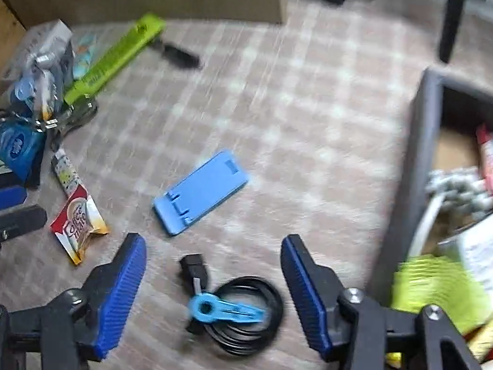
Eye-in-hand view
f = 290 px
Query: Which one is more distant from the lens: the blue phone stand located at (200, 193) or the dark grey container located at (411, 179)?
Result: the blue phone stand
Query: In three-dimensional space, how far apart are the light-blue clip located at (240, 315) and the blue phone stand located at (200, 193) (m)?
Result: 0.101m
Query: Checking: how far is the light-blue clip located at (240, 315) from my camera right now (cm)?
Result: 17.7cm
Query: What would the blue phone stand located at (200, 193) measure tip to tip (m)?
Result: 0.079m
